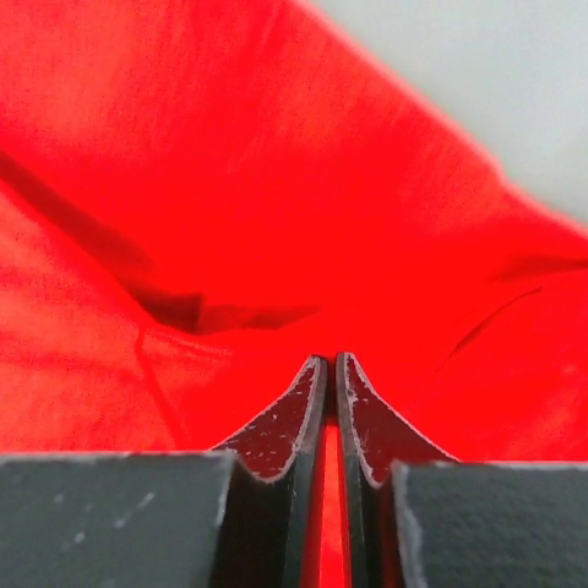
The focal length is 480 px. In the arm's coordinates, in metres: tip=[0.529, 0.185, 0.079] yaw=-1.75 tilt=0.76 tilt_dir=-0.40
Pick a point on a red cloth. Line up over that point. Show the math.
Red cloth: pixel (199, 165)
Going straight down, the gripper lands at: (308, 331)
Error right in the image ≈ -0.042 m
Error up in the image ≈ 0.065 m
Image right, in the arm's axes = (cos(yaw), sin(yaw)) = (cos(-1.75), sin(-1.75)) = (-0.178, -0.984)
Image up, in the arm's axes = (-sin(yaw), cos(yaw)) = (0.984, -0.178)
Move = error right × image right + error up × image up = -0.042 × (-0.178, -0.984) + 0.065 × (0.984, -0.178) = (0.071, 0.030) m
Target = tip + move = (0.529, 0.185) + (0.071, 0.030) = (0.600, 0.215) m
Length of the move = √(0.071² + 0.030²) = 0.077 m
Already lined up (within 0.02 m)? 0.077 ≥ 0.02, so no
